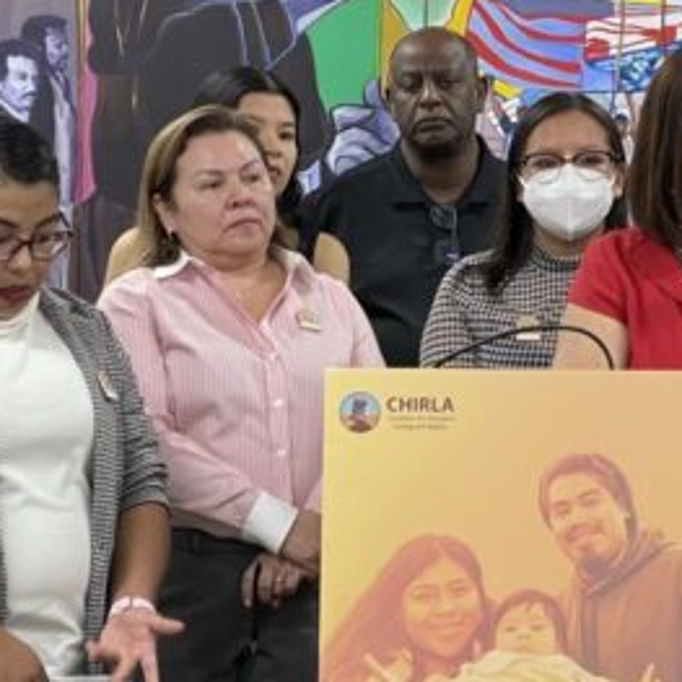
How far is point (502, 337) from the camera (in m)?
2.812
